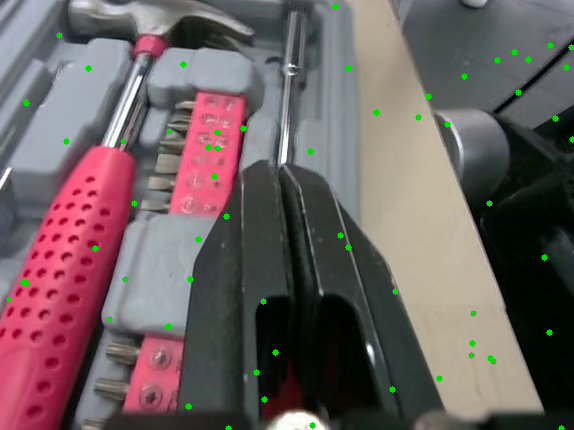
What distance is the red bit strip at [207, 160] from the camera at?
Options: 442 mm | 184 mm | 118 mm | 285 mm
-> 118 mm
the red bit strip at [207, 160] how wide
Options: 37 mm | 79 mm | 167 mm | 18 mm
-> 18 mm
